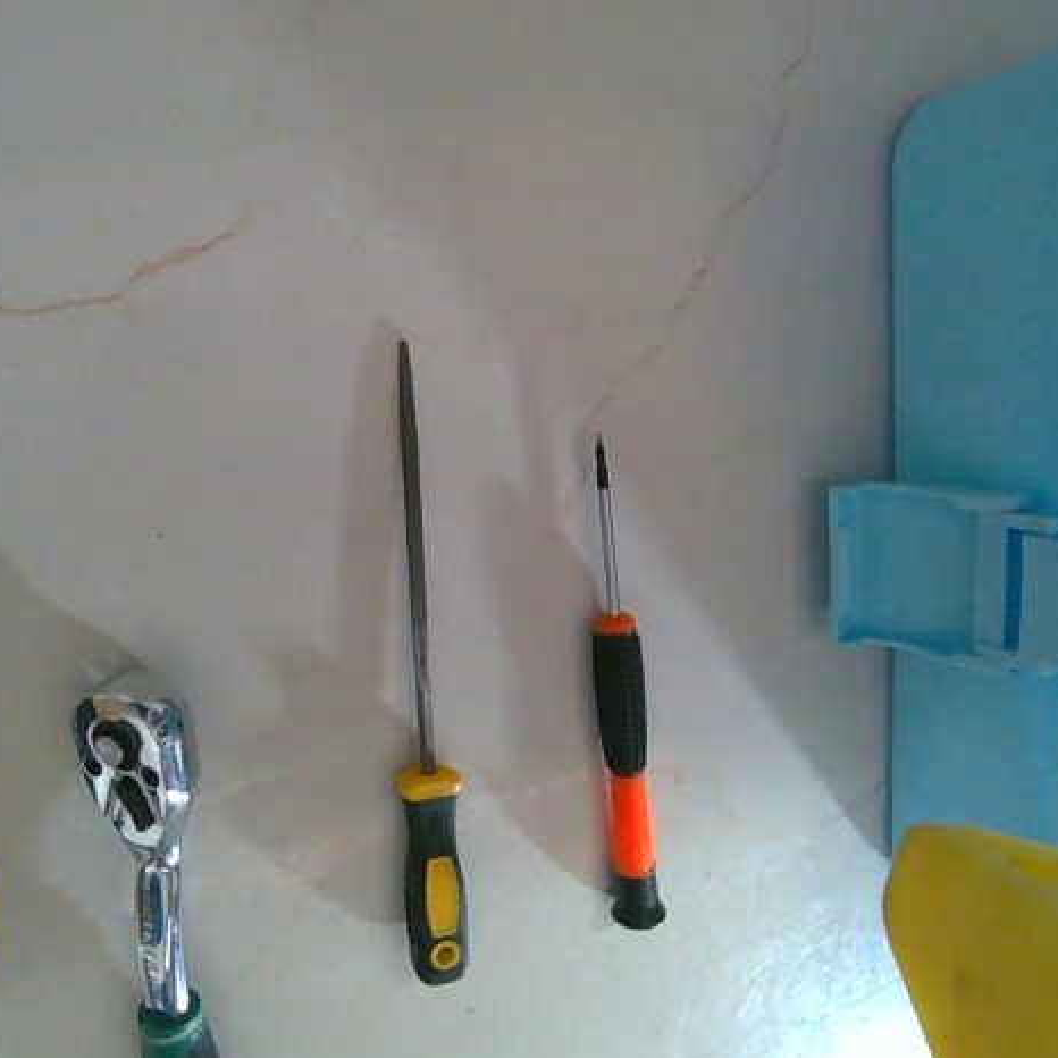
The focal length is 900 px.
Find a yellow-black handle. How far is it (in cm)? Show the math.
Position in the image: (432, 861)
Edge pixels: (429, 774), (437, 983)
Size in the image = √((437 − 429)² + (983 − 774)²) = 209 px
Actual size ≈ 5.8 cm
Depth = focal length × actual size / size in the image = 900 × 5.8 / 209 = 25.0 cm
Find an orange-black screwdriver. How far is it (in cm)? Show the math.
Position in the image: (618, 679)
Edge pixels: (598, 437), (640, 927)
Size in the image = √((640 − 598)² + (927 − 437)²) = 492 px
Actual size ≈ 14.4 cm
Depth = focal length × actual size / size in the image = 900 × 14.4 / 492 = 26.3 cm
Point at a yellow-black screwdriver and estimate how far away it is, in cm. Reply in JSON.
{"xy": [427, 784], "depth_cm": 23.5}
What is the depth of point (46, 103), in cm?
18.8
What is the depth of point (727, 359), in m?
0.24
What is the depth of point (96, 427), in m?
0.20
